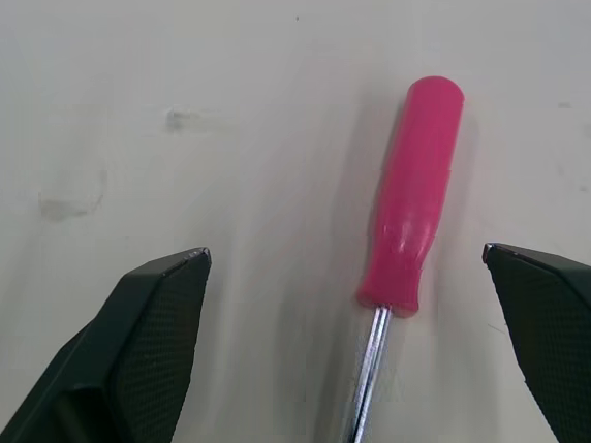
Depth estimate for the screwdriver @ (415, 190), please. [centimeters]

12.4cm

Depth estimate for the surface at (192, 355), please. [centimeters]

8.8cm

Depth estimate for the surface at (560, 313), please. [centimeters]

7.0cm

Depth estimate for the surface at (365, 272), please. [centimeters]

12.9cm

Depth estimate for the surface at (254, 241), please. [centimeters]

13.3cm

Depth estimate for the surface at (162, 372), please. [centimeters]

7.1cm

